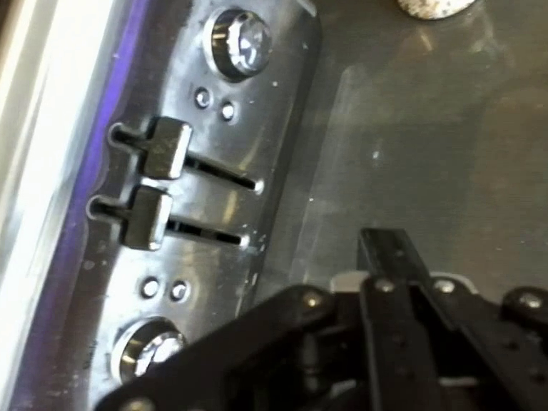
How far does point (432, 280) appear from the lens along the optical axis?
0.132 metres

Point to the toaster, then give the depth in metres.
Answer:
(70, 204), 0.227 metres

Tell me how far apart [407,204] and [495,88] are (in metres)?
0.084

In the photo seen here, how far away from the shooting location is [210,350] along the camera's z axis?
0.333 ft

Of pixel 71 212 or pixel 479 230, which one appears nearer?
pixel 71 212

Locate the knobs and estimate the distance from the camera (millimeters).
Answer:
(241, 43), 278 millimeters

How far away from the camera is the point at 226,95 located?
11.12 inches

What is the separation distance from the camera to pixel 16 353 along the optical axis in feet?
0.717

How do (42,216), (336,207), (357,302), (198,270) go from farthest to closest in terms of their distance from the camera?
(336,207), (198,270), (42,216), (357,302)

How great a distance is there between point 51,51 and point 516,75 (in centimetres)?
24.4

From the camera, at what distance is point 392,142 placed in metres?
0.330

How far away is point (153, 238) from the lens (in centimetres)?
24.0

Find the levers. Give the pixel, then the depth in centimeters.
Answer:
(148, 217), 24.1 centimeters

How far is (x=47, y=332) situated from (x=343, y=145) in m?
0.210

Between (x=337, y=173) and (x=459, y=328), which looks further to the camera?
(x=337, y=173)

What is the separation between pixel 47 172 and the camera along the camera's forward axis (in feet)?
0.723

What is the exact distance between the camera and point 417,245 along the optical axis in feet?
1.012

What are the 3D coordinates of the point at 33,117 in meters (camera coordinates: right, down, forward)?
(-0.097, -0.036, 0.217)

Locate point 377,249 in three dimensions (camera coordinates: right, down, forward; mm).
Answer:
(30, 13, 150)

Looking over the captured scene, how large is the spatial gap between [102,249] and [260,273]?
0.408 feet
